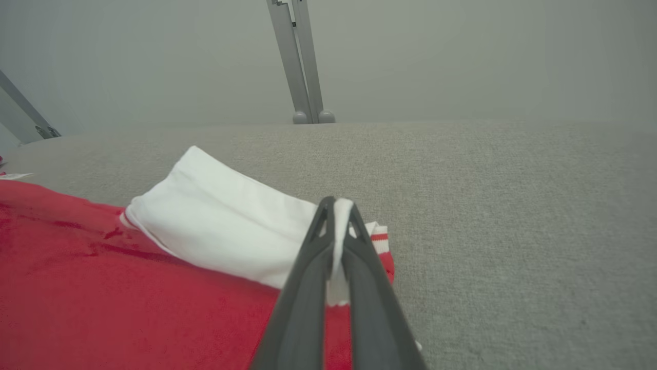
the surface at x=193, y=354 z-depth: 14 cm
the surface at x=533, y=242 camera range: 17 cm
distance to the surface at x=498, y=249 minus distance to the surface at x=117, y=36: -42 cm
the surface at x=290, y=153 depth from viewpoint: 28 cm
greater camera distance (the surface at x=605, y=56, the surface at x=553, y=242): the surface at x=605, y=56
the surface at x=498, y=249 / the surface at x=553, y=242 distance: 4 cm
